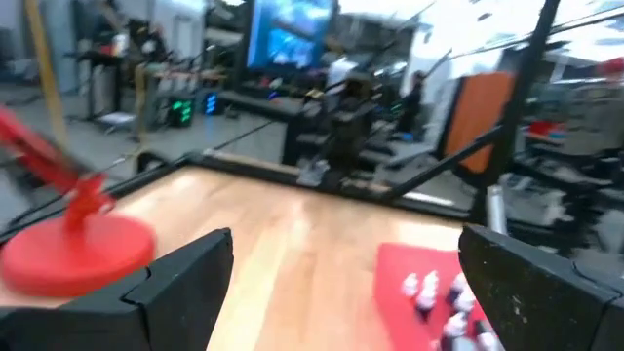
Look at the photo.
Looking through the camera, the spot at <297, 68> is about 59 in away.
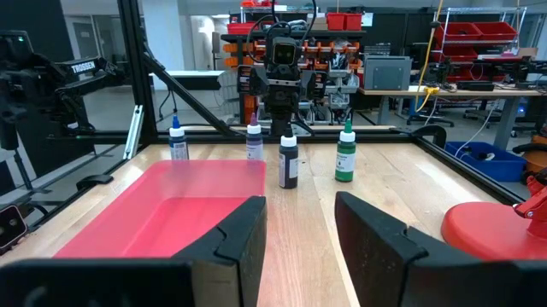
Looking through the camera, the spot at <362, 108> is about 92 in away.
